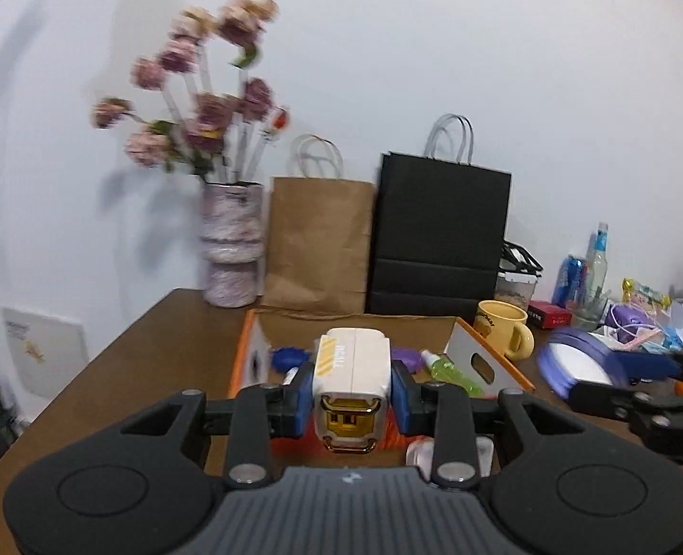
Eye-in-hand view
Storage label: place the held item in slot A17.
**Question:** How far away does the brown paper bag at (319, 244) sit from the point where this was shot? A rough figure will do. Tell me briefly.
**Answer:** Approximately 70 centimetres.

**Question:** I'm wondering how far the green bottle at (451, 371) is from the black bag at (441, 239). A rough figure will do. Tell me briefly.
**Answer:** About 28 centimetres.

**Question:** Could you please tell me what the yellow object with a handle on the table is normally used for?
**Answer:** Holding drinks

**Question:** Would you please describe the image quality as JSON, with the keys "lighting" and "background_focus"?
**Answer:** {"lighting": "adequate indoor light", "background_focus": "slightly soft"}

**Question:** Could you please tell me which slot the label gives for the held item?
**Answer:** The label gives slot A17.

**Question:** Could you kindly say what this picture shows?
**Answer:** A gripper holds a pale object in front of a cluttered table with an open box, paper bags and a vase of flowers against a white wall.

